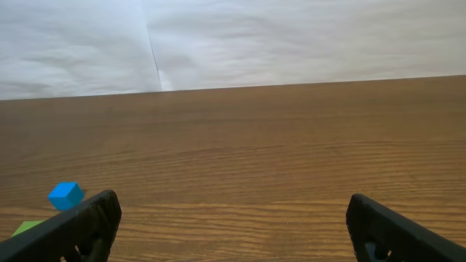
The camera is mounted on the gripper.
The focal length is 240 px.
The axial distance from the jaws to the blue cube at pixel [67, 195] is 0.132 metres.
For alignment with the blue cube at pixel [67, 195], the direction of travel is left.
